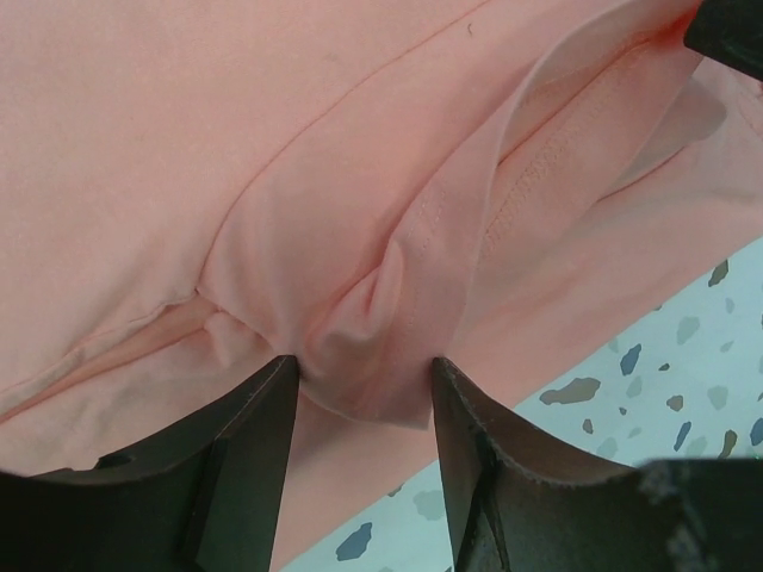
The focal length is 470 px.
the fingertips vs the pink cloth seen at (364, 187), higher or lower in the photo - Lower.
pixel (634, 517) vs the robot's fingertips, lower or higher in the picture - Lower.
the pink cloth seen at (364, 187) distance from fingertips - 6 centimeters.
